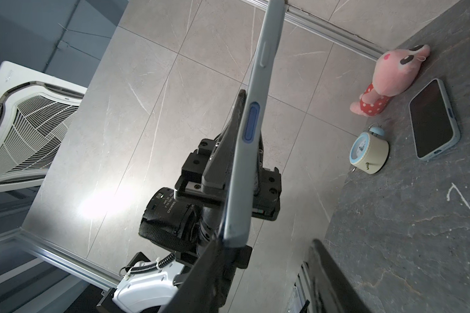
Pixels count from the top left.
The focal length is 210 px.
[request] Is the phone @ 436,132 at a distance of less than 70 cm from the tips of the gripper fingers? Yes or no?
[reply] Yes.
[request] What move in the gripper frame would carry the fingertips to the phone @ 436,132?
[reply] 29.3 cm to the right, 7.4 cm down, 24.7 cm forward.
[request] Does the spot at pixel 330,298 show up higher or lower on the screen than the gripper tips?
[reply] Lower.
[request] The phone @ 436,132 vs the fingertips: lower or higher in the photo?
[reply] Higher.
